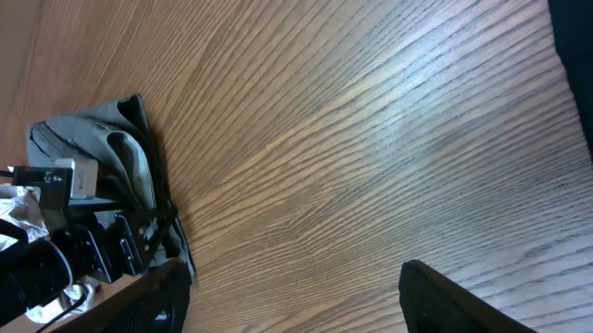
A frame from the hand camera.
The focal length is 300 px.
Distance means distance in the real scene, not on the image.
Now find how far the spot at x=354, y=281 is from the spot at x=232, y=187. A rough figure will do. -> 16 centimetres
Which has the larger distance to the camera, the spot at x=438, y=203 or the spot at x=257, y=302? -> The spot at x=257, y=302
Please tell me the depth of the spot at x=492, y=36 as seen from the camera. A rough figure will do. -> 19 centimetres
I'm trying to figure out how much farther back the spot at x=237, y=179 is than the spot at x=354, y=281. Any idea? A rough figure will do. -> 5 centimetres
